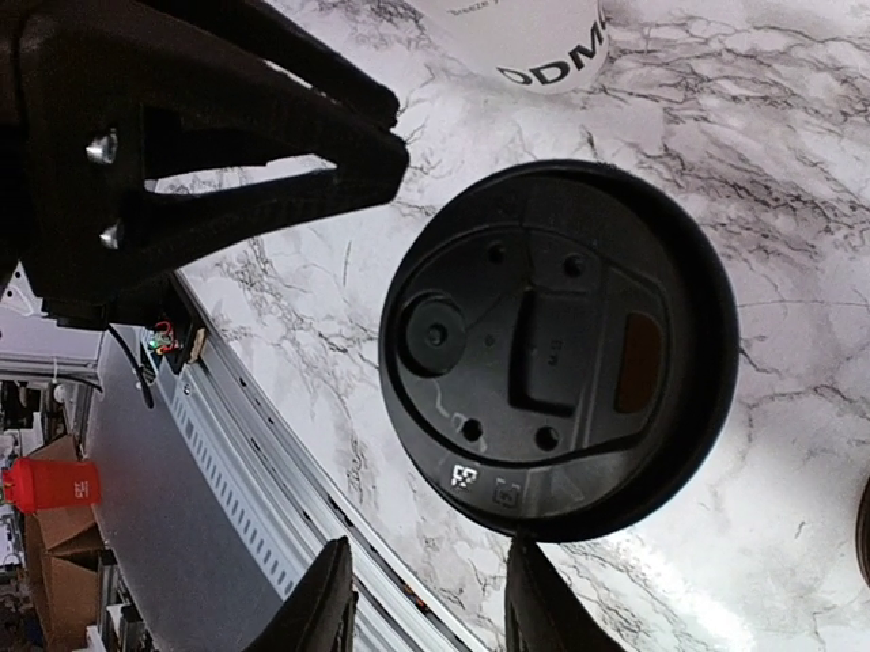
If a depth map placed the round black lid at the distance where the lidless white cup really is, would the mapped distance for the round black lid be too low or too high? Too high
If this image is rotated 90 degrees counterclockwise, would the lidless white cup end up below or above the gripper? Above
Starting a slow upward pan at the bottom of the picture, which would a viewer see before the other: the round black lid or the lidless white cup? The round black lid
